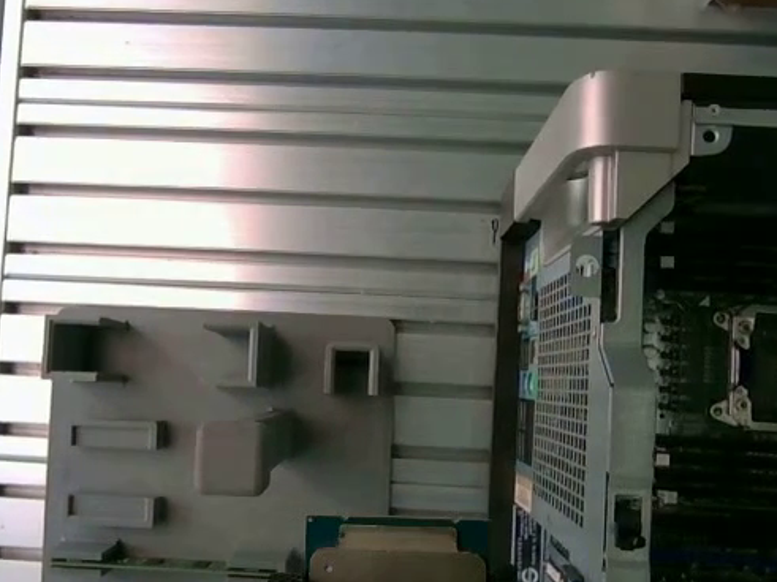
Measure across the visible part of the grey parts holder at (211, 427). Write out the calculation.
Real span: about 21.6 cm
Edges: (49, 470), (389, 482)
Span in the image = sqrt((389 - 49)^2 + (482 - 470)^2) = 340 px
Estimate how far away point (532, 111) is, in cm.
40.8
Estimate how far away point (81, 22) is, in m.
0.421
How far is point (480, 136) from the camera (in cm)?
40.8
